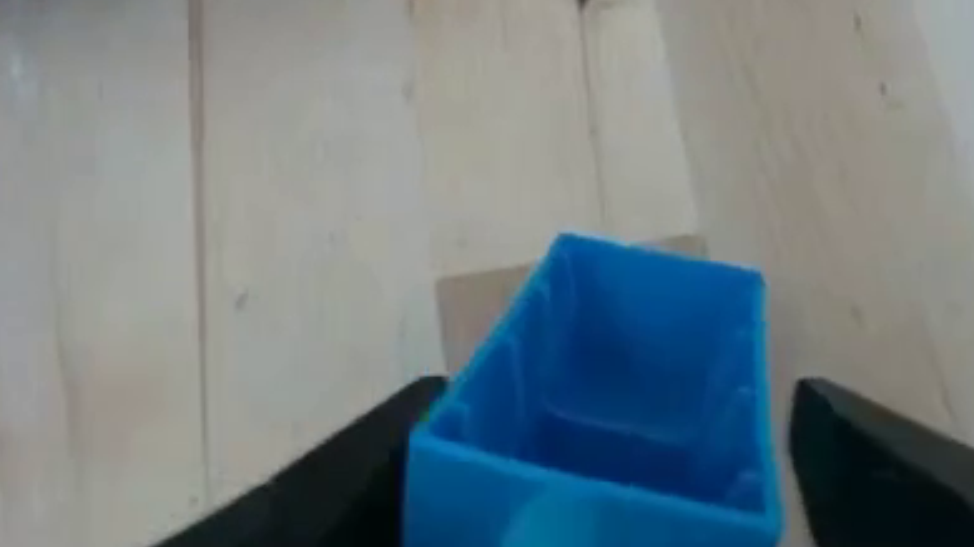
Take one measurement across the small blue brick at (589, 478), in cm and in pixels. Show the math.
Real size ≈ 3.1 cm
Edge pixels: (413, 445), (778, 515)
Apparent size = √((778 − 413)² + (515 − 445)²) = 372 px
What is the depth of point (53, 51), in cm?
16.3
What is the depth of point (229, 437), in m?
0.14
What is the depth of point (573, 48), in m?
0.15
